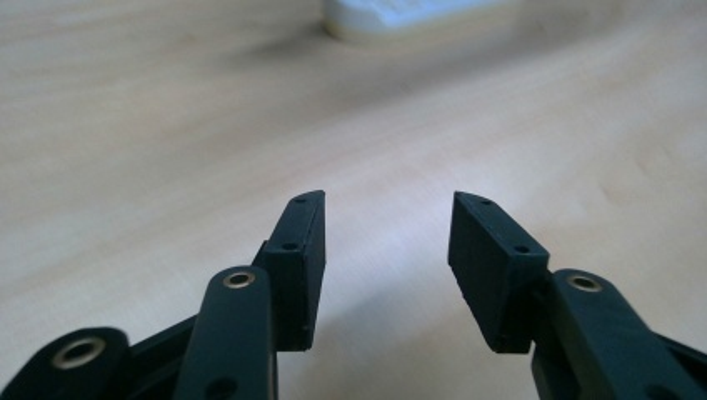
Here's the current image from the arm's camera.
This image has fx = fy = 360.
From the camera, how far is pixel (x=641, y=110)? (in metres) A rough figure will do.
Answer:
0.21
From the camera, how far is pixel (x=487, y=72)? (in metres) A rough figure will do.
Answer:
0.22
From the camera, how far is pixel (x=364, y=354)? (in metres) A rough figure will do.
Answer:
0.12
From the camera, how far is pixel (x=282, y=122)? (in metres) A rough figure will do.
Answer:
0.19
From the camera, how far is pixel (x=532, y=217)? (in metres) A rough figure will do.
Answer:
0.16
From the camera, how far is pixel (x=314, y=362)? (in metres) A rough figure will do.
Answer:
0.12
